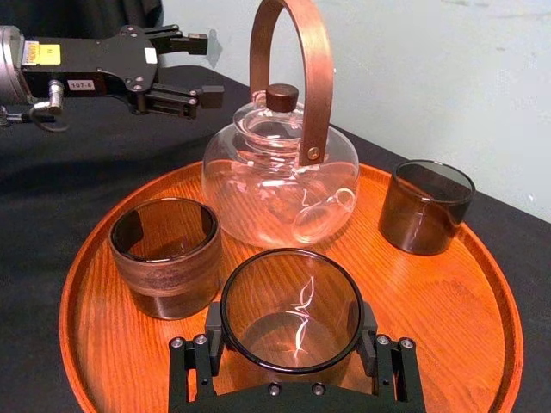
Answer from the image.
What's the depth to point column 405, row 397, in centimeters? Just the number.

13.7

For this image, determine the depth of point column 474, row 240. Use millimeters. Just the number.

288

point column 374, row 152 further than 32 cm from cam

Yes.

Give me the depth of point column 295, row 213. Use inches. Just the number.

10.3

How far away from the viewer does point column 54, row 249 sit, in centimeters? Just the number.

29.1

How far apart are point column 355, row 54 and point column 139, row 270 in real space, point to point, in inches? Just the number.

16.0

